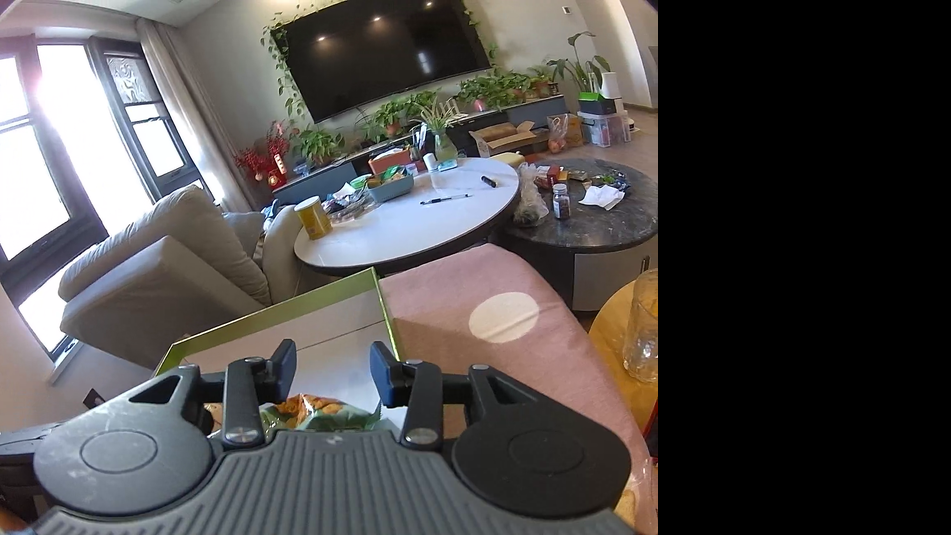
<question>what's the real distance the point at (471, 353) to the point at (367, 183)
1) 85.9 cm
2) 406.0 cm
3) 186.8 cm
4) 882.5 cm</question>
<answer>1)</answer>
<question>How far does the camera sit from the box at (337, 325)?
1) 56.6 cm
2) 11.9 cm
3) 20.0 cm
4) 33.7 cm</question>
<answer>4)</answer>
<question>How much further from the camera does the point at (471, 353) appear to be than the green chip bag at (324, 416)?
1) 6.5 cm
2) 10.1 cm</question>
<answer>2)</answer>
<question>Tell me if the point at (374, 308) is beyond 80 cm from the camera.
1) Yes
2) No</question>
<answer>2)</answer>
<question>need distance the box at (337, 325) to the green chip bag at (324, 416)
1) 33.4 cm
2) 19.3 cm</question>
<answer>2)</answer>
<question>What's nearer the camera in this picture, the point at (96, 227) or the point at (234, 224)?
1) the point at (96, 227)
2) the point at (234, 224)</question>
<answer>2)</answer>
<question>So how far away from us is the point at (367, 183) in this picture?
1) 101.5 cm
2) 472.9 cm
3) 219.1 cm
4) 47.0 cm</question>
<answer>1)</answer>
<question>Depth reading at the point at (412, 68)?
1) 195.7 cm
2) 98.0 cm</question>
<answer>1)</answer>
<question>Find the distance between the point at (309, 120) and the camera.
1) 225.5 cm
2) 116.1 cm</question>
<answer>1)</answer>
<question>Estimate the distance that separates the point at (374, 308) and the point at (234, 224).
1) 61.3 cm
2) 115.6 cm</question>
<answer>1)</answer>
